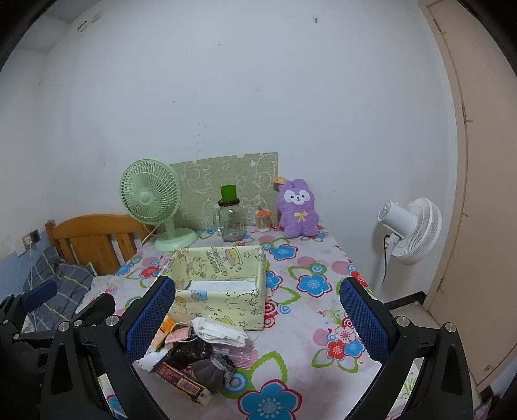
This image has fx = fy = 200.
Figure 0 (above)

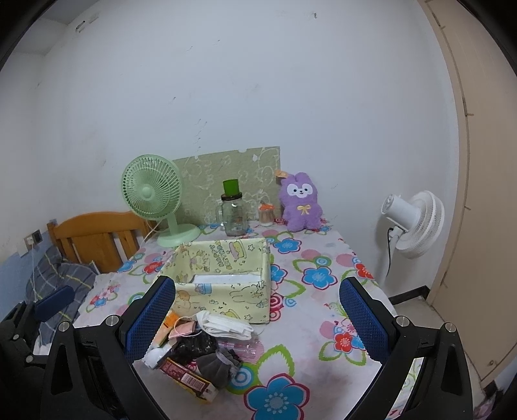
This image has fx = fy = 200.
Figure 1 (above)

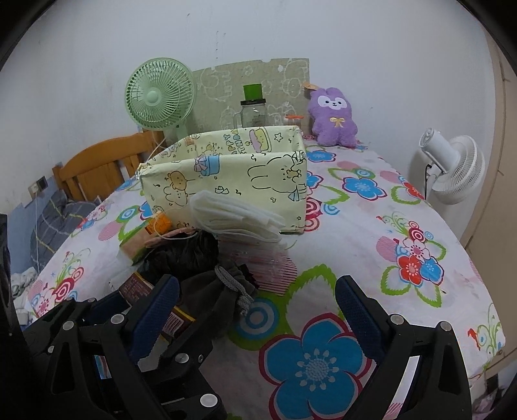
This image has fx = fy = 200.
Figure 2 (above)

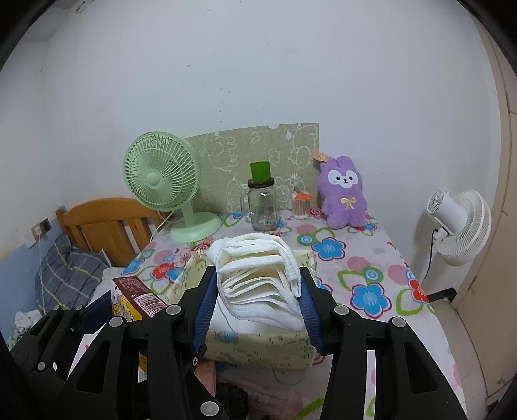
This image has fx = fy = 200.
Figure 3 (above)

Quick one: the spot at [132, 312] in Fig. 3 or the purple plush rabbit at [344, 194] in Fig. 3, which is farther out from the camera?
Probably the purple plush rabbit at [344, 194] in Fig. 3.
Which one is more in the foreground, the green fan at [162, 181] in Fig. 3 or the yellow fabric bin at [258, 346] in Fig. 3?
That would be the yellow fabric bin.
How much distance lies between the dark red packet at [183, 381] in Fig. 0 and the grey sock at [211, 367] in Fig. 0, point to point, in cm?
About 5.1 centimeters apart.
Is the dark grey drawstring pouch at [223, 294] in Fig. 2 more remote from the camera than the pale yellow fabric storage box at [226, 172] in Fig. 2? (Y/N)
N
